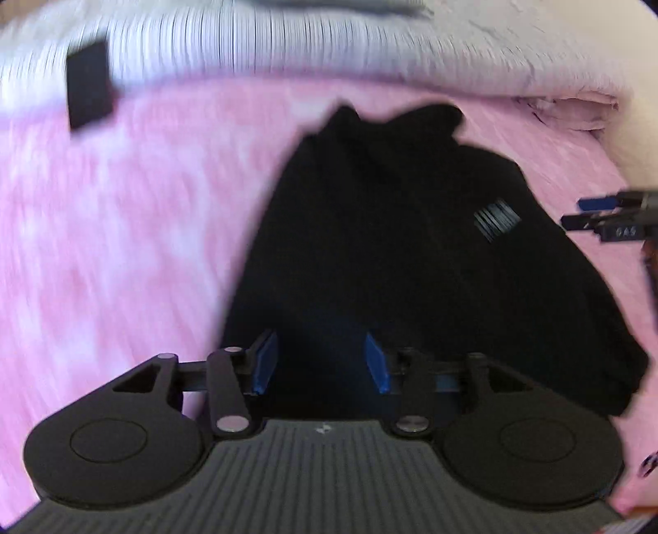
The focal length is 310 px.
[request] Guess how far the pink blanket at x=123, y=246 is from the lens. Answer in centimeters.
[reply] 25.6 centimeters
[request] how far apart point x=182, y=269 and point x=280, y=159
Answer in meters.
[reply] 0.171 meters
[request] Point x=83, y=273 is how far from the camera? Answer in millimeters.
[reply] 233 millimeters
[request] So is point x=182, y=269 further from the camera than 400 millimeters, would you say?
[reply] nope
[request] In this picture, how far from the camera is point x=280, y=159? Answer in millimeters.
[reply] 339 millimeters
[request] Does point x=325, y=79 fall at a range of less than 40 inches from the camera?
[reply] yep
